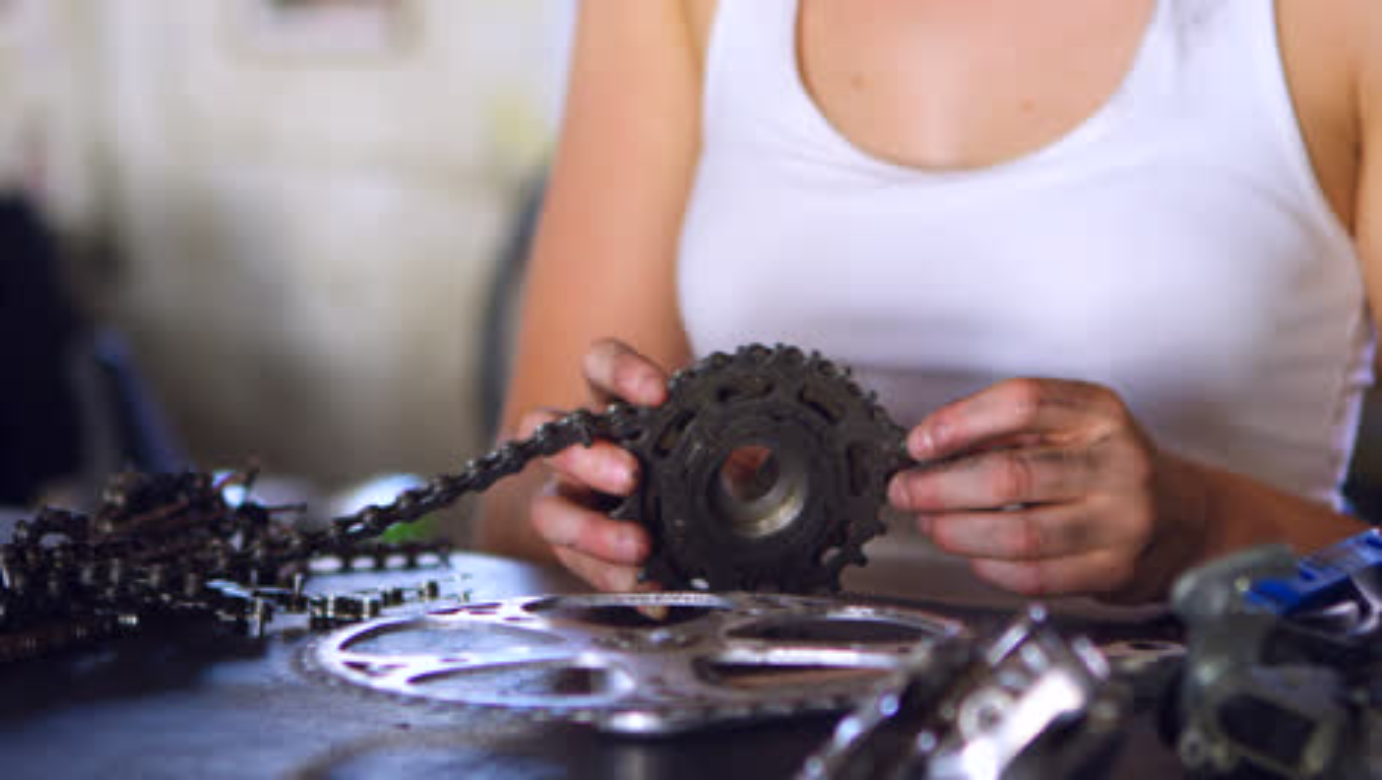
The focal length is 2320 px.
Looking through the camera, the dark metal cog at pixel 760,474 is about 0.784 metres away.
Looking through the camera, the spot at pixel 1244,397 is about 1.047 metres away.
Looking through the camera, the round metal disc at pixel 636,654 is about 0.673 metres away.
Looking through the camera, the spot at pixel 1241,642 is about 0.579 metres away.
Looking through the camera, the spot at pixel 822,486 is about 0.762 metres away.
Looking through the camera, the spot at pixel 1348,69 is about 1.005 metres away.
